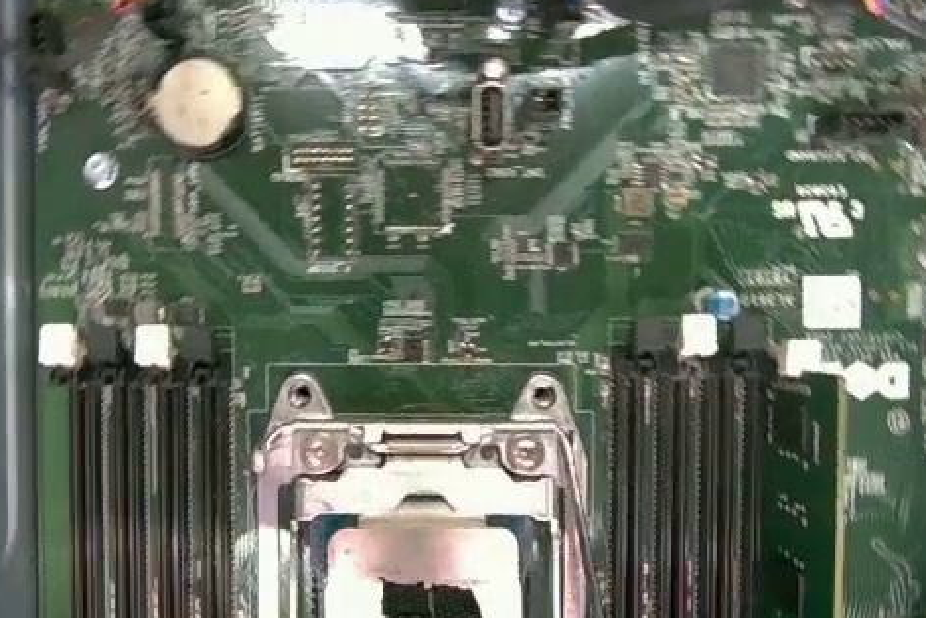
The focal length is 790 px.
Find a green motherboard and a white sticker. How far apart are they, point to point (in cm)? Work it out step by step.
Green motherboard: pixel (694, 267), depth: about 18.1 cm
White sticker: pixel (830, 297), depth: about 18.0 cm
Gap across the image: about 3.2 cm
Depth gap = 18.1 - 18.0 = 0.1 cm
Straight-line distance = sqrt(gap across the image^2 + depth gap^2) = sqrt(3.2^2 + 0.1^2) = 3.2 cm
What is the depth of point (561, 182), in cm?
18.1
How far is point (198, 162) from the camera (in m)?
0.182
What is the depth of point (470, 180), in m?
0.181
